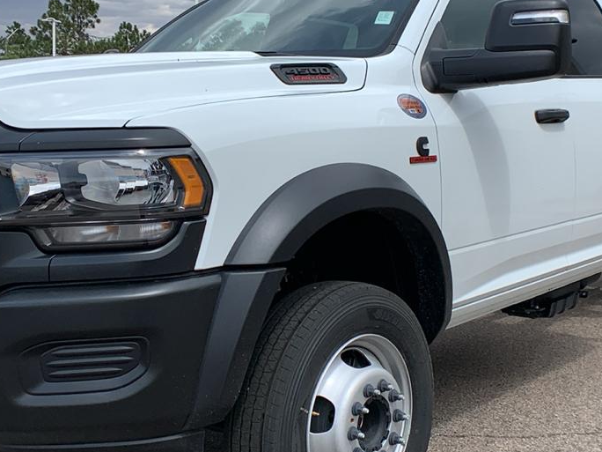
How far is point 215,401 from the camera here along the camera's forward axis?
2299mm

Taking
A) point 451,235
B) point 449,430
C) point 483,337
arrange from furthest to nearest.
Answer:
point 483,337
point 449,430
point 451,235

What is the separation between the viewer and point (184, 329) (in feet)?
7.27

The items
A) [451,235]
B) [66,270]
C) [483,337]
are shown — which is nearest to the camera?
[66,270]

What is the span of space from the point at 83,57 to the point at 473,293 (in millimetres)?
1604

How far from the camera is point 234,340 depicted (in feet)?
7.49

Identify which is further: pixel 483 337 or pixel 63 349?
pixel 483 337

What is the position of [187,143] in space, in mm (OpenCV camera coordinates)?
(-277, -203, 2257)

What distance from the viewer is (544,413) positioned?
13.0 ft

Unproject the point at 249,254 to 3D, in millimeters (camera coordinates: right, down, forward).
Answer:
(-130, 71, 2323)

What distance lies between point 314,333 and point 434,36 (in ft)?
4.49

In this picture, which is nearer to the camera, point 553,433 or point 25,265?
point 25,265

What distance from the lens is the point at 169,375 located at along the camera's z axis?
7.28 ft

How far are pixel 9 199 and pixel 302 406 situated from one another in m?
0.92

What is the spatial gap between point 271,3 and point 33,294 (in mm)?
2071

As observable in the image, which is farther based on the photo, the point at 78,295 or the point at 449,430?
the point at 449,430

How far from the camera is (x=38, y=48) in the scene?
223 feet

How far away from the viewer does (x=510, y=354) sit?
5.02 metres

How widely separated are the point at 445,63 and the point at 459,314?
900 millimetres

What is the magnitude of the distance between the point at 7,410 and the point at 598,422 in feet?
8.43

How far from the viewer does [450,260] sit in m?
3.14

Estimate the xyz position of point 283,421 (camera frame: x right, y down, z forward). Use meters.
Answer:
(-0.04, 0.51, 2.38)

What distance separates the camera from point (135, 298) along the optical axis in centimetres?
216
